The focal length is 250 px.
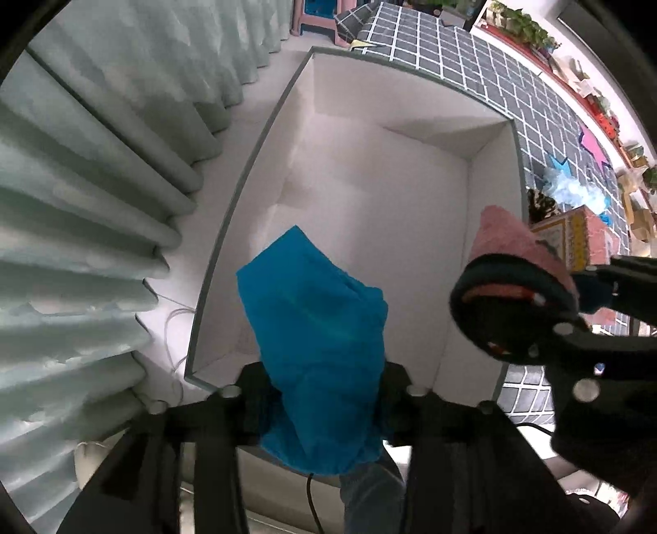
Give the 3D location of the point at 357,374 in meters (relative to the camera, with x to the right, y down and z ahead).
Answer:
(0.011, 0.030, 0.076)

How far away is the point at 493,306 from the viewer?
0.267 ft

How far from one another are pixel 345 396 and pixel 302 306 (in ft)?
0.106

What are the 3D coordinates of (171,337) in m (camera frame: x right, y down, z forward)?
(-0.542, 0.207, 0.771)

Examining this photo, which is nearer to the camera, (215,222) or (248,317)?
(248,317)

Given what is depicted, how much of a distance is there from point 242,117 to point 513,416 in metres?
1.196

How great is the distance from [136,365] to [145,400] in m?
0.165

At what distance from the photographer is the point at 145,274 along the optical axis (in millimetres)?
686

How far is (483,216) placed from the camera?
0.108 meters

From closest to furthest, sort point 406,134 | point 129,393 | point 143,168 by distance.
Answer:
point 406,134
point 143,168
point 129,393

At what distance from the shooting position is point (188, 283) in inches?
31.01

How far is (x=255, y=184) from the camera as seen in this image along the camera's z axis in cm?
16.1

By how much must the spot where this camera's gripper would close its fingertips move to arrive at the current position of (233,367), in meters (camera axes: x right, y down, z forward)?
(-0.067, 0.031, 0.043)

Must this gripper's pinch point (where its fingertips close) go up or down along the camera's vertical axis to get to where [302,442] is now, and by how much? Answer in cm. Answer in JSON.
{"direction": "down", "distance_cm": 1.8}

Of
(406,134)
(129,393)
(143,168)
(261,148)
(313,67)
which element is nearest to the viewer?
(261,148)

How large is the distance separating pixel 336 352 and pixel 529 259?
0.084m

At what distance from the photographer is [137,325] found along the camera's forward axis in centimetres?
71.7

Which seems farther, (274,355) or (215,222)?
(215,222)

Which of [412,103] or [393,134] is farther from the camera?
[393,134]

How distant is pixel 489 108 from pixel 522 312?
21.4 cm

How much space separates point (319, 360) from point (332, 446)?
0.095 ft

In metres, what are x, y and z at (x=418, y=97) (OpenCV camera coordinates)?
(0.093, -0.177, 0.184)

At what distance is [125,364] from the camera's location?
2.152 feet

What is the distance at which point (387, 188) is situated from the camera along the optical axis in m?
0.243

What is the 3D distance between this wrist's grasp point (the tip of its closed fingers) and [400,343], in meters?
0.128

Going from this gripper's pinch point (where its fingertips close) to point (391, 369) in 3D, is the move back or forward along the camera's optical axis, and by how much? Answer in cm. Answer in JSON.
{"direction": "back", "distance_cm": 4.1}

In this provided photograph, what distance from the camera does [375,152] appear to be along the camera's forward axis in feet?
0.808
